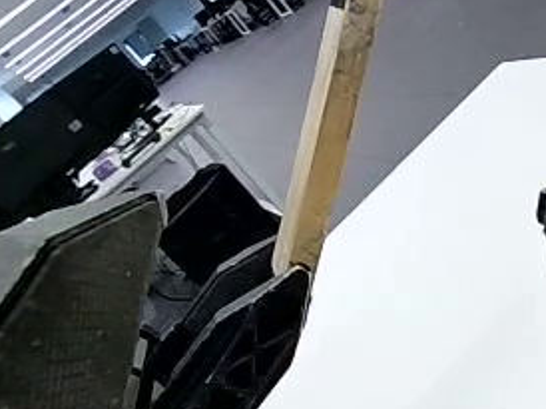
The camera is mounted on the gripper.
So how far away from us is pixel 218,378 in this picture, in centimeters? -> 20.4
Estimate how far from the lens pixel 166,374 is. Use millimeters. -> 230
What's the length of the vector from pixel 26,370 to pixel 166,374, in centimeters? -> 16.7
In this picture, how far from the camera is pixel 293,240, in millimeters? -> 192
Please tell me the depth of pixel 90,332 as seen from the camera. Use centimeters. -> 8.2
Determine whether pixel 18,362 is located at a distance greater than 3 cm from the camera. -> yes
